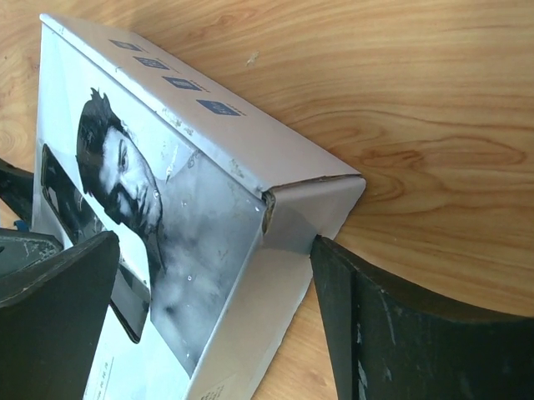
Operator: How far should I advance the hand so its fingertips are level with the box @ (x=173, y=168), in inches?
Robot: Roughly 0.6 in ahead of the tips.
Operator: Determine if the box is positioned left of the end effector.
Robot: yes
